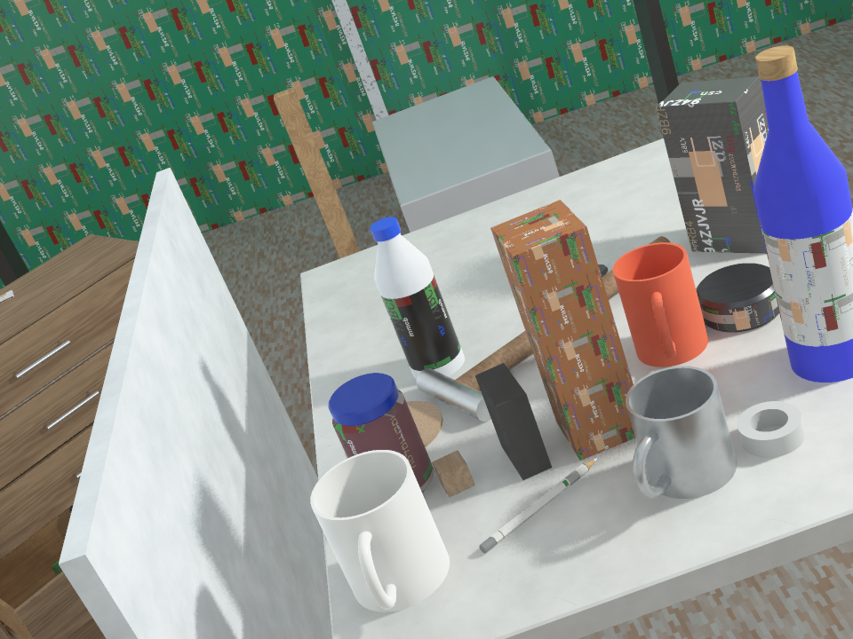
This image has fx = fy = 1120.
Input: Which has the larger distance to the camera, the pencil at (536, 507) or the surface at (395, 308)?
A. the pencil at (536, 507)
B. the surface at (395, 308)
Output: B
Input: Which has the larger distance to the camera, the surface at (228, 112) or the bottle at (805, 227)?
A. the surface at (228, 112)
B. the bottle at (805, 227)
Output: A
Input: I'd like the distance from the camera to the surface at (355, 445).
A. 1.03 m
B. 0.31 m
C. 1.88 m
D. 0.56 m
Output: A
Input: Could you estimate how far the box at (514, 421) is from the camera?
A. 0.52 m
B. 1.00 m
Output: B
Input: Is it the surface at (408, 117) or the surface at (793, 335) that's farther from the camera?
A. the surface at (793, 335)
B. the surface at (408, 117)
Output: B
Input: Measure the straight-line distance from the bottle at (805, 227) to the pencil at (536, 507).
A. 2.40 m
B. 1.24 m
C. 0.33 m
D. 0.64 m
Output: C
